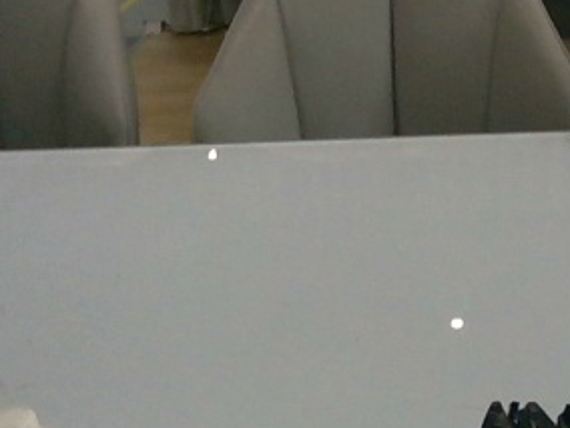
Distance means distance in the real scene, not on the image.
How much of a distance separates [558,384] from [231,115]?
54.8 cm

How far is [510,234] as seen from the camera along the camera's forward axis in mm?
681

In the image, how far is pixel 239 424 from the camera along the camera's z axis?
512 mm

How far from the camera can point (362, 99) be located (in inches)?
39.99

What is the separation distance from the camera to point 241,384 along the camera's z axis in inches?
21.53

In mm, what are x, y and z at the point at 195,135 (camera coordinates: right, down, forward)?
(-98, -89, 950)

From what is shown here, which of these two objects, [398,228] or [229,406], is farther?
[398,228]

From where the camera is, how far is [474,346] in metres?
0.554

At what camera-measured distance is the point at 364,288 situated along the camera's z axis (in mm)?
635

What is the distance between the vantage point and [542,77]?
92.7cm

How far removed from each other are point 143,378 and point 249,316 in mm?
95

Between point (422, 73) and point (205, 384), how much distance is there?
584mm

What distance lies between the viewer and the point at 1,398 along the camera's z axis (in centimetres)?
56.2

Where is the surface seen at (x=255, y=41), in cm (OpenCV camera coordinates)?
(-3.1, -20.5, 97.8)

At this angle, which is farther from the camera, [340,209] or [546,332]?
[340,209]

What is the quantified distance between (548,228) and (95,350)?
38.7cm

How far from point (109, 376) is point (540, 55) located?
2.081 feet

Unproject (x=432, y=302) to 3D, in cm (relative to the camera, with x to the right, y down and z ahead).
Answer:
(11.4, 6.8, 60.7)

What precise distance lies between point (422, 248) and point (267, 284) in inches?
5.31

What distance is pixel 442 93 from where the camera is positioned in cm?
100.1
